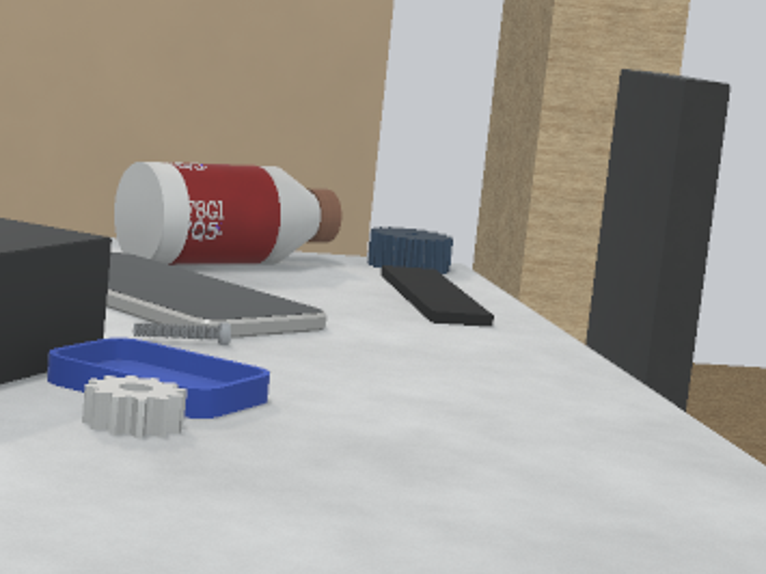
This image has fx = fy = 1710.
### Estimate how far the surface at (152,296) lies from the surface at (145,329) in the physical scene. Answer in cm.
6.0 cm

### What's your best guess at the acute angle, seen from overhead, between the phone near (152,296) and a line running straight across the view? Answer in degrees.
45°

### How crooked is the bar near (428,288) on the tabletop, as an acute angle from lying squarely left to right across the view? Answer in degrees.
79°

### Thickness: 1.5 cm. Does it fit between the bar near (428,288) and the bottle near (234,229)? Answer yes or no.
Yes

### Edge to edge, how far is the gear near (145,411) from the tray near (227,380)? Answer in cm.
0.4 cm

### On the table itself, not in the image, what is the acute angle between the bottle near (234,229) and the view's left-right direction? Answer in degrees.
36°

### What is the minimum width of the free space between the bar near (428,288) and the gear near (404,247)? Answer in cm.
1.3 cm

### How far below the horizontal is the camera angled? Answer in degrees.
9°

